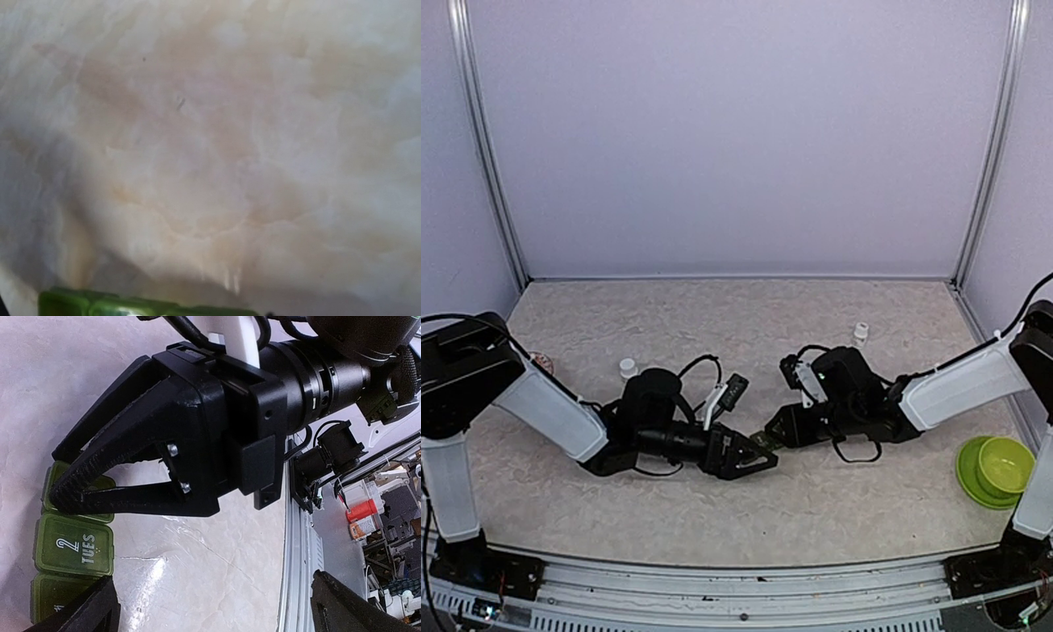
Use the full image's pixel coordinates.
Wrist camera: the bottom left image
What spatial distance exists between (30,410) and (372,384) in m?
0.244

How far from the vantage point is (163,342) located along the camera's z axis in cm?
31.0

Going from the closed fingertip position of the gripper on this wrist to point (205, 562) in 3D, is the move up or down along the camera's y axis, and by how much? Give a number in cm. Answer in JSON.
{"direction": "down", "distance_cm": 2.2}

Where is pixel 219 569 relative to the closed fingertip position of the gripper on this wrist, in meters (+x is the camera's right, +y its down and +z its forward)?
(0.006, 0.031, 0.096)

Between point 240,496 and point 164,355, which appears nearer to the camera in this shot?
point 164,355

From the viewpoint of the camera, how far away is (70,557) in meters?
0.091

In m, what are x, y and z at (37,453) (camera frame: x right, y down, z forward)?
(-0.110, -0.013, 0.119)

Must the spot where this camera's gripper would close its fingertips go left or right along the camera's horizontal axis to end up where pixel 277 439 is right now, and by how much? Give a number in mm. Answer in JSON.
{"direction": "right", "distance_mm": 23}

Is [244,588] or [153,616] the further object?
[244,588]

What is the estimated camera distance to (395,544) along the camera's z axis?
7.640ft

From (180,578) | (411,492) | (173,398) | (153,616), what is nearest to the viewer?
(173,398)

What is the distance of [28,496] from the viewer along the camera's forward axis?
0.344 feet

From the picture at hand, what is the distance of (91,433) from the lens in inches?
4.53

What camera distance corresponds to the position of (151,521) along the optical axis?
16.3 centimetres

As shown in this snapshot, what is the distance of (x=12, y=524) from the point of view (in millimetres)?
91

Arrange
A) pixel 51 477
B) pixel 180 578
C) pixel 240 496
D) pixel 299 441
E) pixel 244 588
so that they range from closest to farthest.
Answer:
pixel 51 477
pixel 180 578
pixel 244 588
pixel 240 496
pixel 299 441

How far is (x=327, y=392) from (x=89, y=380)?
18.8 centimetres

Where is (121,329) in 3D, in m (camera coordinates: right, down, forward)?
(-0.117, -0.189, 0.248)

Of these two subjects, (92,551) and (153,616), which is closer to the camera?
(92,551)

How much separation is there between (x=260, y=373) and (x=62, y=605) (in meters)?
0.129

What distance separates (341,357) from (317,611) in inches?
5.56

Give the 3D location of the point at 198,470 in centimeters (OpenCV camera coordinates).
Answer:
(-0.5, -0.2, 9.3)

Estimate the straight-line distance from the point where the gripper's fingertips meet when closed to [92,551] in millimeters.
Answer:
62

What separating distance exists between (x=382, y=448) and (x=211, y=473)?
72.7 cm

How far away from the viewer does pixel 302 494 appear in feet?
1.297

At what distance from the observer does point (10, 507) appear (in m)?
0.094
